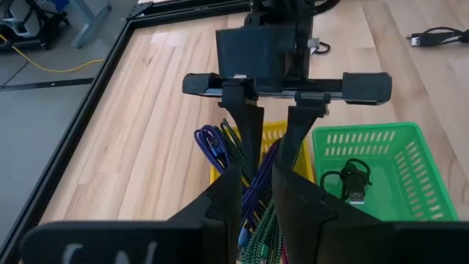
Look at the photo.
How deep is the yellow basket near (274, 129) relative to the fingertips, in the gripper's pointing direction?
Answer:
7.2 inches along the approach axis.
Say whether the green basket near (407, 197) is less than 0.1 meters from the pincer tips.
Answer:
no
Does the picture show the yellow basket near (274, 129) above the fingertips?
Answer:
Yes.
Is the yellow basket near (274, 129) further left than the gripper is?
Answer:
no
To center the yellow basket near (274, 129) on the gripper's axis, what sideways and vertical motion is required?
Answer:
Go 1.4 inches right and 1.6 inches down.
